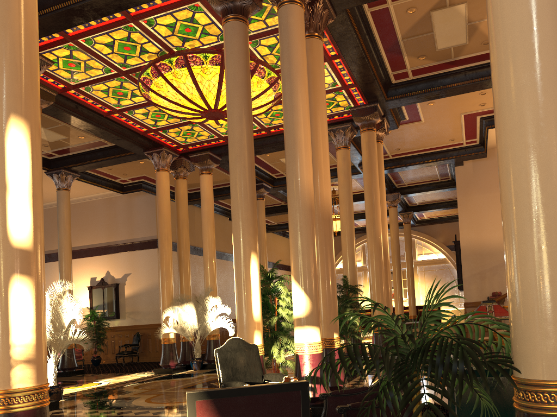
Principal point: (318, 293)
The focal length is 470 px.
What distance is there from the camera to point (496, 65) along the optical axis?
2155mm

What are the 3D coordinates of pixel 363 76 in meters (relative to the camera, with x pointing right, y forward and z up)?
(0.87, 9.31, 4.27)

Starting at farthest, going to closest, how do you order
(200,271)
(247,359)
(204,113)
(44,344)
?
1. (200,271)
2. (204,113)
3. (247,359)
4. (44,344)

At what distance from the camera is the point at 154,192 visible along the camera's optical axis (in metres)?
16.7

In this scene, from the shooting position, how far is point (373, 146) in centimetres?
1069

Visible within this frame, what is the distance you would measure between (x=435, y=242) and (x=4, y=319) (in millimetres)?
25330

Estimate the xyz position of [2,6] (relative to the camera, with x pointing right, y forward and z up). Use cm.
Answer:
(-208, 310, 188)

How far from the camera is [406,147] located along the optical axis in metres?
14.5

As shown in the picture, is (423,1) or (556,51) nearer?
(556,51)

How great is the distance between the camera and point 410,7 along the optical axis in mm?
7760

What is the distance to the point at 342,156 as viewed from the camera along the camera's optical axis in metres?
11.7

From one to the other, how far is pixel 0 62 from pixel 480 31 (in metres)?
8.10

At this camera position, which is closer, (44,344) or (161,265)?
(44,344)

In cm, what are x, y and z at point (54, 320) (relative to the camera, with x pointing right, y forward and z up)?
(-458, 830, -49)

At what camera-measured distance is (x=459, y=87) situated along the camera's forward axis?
33.1ft

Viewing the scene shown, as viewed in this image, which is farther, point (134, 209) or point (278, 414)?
point (134, 209)

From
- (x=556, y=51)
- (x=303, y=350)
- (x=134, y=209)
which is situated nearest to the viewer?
(x=556, y=51)

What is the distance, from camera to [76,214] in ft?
59.0

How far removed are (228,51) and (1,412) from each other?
5364 millimetres

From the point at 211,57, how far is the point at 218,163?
486 centimetres

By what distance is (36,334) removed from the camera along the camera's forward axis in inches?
122

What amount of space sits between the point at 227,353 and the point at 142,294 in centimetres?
1339

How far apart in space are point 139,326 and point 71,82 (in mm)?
9363
